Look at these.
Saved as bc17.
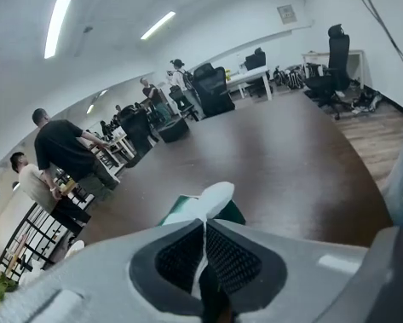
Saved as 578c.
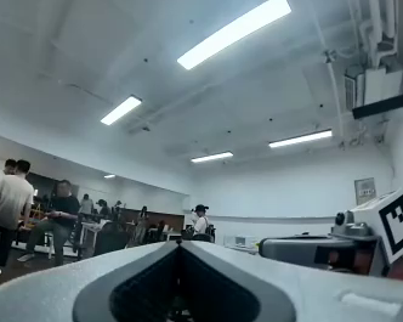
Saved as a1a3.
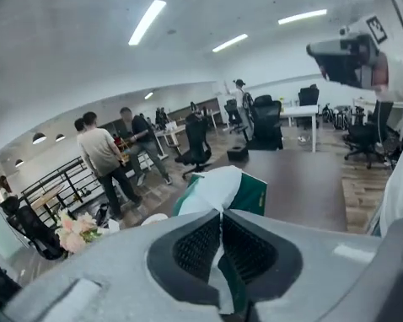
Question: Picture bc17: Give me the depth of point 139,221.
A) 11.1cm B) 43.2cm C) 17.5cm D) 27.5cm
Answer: D

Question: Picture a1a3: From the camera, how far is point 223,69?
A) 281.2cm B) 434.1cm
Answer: B

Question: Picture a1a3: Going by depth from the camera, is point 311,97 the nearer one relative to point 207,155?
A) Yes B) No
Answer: B

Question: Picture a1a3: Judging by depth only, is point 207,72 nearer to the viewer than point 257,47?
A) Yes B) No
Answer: B

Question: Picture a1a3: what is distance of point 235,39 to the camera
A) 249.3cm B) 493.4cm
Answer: A

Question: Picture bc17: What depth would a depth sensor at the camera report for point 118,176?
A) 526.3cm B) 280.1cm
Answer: B

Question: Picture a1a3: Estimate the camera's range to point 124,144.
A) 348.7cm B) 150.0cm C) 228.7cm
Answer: C

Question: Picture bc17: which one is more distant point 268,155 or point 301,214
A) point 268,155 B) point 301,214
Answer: A

